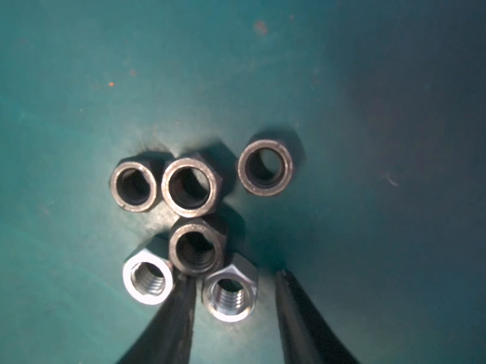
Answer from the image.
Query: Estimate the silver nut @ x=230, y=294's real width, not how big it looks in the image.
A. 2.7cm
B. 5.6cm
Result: A
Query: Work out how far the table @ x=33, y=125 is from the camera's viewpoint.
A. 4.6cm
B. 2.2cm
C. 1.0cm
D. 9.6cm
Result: D
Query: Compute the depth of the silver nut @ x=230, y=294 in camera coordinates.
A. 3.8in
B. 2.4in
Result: A
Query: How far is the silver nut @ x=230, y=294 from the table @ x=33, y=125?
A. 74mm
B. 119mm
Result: B
